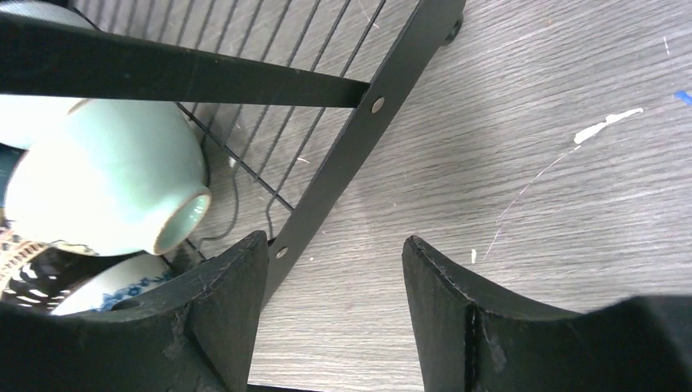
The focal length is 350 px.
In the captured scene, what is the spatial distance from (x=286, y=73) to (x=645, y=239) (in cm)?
17.8

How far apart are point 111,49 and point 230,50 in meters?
0.21

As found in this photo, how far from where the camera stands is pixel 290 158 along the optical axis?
0.815ft

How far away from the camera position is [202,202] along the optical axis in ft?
0.83

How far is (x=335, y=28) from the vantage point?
0.21m

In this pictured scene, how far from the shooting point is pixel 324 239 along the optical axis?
0.25 m

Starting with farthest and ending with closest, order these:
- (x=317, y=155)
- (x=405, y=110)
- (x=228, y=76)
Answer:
1. (x=317, y=155)
2. (x=405, y=110)
3. (x=228, y=76)

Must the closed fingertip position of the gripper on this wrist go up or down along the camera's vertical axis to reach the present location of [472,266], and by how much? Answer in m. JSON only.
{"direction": "down", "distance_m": 0.020}

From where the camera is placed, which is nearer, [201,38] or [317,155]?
[317,155]

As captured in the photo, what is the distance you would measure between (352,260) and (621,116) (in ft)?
0.54

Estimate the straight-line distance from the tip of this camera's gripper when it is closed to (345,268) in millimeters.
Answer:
99

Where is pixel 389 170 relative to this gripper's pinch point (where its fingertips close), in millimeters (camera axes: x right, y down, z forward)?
(32, -36, 67)

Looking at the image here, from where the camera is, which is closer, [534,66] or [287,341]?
[534,66]

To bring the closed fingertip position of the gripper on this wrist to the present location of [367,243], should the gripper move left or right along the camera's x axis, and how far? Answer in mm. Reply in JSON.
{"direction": "right", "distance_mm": 20}

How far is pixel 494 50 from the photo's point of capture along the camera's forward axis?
0.18 meters

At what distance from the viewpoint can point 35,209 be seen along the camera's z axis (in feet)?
0.65

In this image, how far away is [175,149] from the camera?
0.763 feet

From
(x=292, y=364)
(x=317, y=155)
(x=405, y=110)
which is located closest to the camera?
(x=405, y=110)

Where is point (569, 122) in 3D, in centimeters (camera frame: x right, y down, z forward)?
(10.9, -3.8, 16.8)

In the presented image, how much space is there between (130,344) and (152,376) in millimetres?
12

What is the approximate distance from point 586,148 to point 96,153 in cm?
26.1

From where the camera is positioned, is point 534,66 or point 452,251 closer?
point 534,66

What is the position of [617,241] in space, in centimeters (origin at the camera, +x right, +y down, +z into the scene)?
(13.3, 2.0, 16.8)

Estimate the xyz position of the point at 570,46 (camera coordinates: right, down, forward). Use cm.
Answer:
(10.7, -7.1, 16.2)

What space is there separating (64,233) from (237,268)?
6.74 inches

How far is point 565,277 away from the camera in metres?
0.18

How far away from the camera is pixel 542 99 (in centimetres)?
17.2
